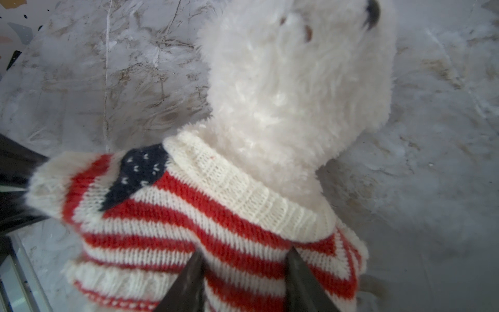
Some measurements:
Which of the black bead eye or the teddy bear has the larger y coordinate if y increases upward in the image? the black bead eye
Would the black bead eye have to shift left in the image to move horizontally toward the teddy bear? yes
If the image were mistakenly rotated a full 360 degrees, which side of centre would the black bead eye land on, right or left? right
